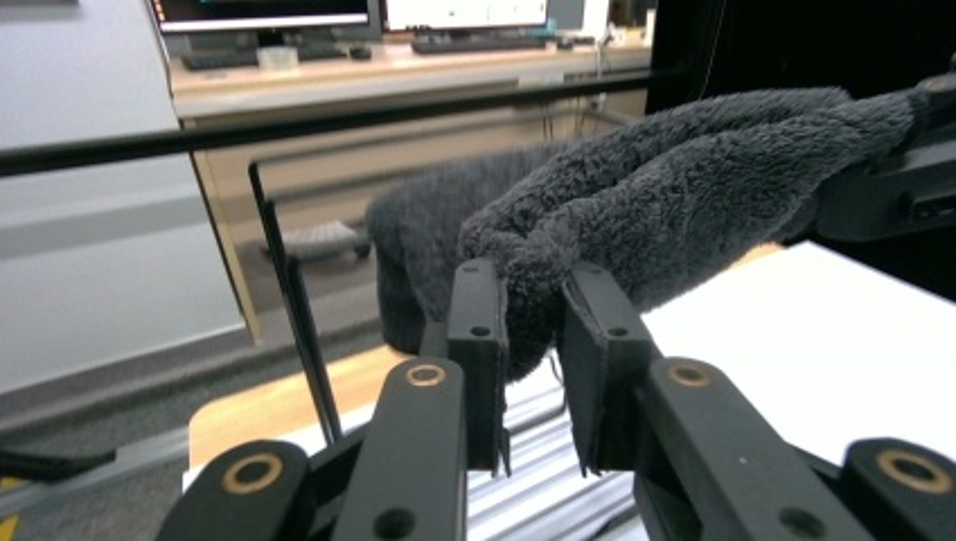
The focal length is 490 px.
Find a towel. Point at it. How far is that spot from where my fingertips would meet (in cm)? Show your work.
Where the fingertips would meet: pixel (520, 303), depth ~ 11.4 cm
Towel: pixel (652, 201), depth ~ 11.0 cm
Ahead = object depth - fingertip depth = 11.0 - 11.4 = -0.4 cm
Right of the fingertips ~ 3.0 cm
Down from the fingertips ~ -2.3 cm
Distance = sqrt(ahead**2 + right**2 + down**2) = sqrt((-0.4)**2 + 3.0**2 + (-2.3)**2) = 3.8 cm
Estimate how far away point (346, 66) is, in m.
1.344
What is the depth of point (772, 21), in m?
1.304
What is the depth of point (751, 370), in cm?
48.2
